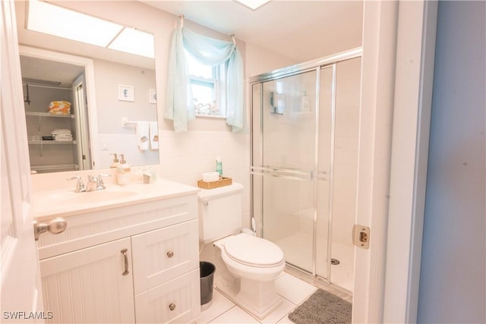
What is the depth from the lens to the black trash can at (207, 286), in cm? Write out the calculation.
Edges: (207, 261), (207, 304)
True span across the line of sight ≈ 30.0 cm
Span in the image = 304 − 261 = 43 px
Focal length ≈ 240 px
Depth = focal length × true span / span in the image = 240 × 30.0 / 43 = 167.4 cm
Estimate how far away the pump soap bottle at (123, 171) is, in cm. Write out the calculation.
Edges: (122, 154), (122, 185)
True span across the line of sight ≈ 20.8 cm
Span in the image = 185 − 154 = 31 px
Depth = focal length × true span / span in the image = 240 × 20.8 / 31 = 161.0 cm
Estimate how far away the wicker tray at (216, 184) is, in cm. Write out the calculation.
Edges: (197, 185), (232, 180)
True span across the line of sight ≈ 28.5 cm
Span in the image = √((232 − 197)² + (185 − 180)²) = 35 px
Depth = focal length × true span / span in the image = 240 × 28.5 / 35 = 195.4 cm
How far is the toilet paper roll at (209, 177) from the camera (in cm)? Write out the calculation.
Edges: (201, 177), (219, 176)
True span across the line of sight ≈ 14.8 cm
Span in the image = √((219 − 201)² + (177 − 176)²) = 18 px
Depth = focal length × true span / span in the image = 240 × 14.8 / 18 = 197.3 cm
